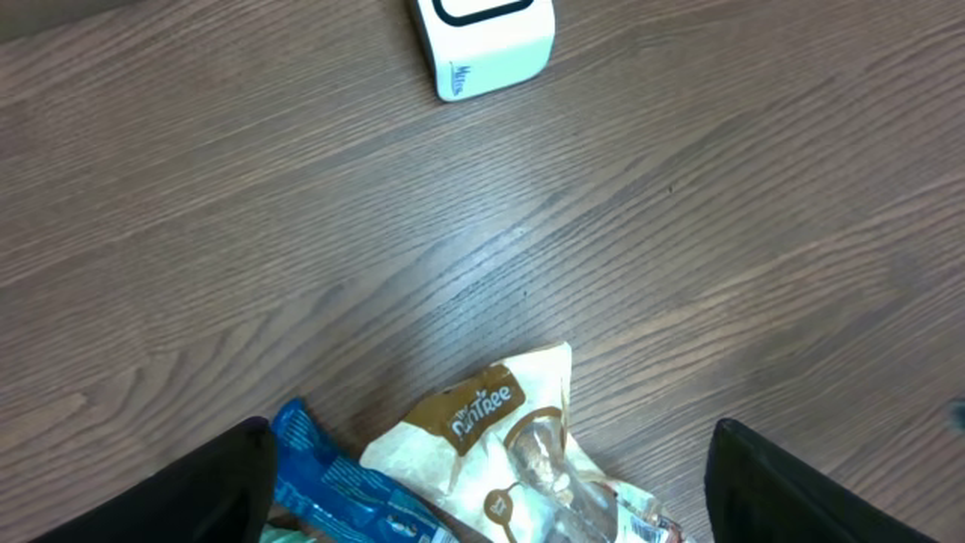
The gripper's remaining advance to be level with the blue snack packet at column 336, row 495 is 5.6 inches.
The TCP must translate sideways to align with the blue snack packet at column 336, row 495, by 3.6 inches left.
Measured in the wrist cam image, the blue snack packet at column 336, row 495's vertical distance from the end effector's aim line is 7.4 inches down.
